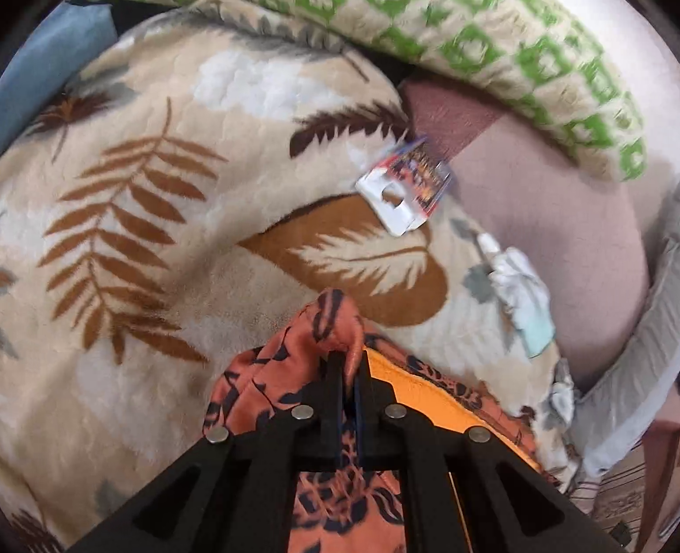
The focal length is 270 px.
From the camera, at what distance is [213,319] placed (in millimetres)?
139

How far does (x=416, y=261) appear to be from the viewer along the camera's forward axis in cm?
21.6

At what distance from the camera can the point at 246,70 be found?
0.572ft

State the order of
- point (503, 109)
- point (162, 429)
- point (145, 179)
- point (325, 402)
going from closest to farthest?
point (325, 402), point (162, 429), point (145, 179), point (503, 109)

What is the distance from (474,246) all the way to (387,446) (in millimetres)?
245

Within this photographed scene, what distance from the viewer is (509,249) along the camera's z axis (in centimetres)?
25.5

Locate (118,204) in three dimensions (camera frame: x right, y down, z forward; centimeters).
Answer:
(-13.7, -4.6, 12.2)

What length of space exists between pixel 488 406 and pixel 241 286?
22.1 cm

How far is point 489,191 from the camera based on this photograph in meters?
0.249

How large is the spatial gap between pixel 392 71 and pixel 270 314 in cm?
26.4

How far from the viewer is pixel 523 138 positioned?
0.199m

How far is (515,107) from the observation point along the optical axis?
0.550 feet

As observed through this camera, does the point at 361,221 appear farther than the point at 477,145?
No

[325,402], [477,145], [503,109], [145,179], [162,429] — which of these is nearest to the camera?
[325,402]

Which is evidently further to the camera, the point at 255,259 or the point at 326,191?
the point at 326,191

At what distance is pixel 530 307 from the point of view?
0.264 m

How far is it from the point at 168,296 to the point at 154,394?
5.6cm

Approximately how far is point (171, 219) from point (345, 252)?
11.7cm

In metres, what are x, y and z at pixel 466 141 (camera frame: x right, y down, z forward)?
(0.129, -0.141, 0.233)

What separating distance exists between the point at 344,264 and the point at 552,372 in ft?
1.154

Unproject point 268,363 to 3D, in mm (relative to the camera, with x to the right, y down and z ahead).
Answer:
(-35, 42, 124)

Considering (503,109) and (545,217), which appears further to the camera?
(545,217)

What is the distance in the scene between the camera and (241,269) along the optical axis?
15.3 cm
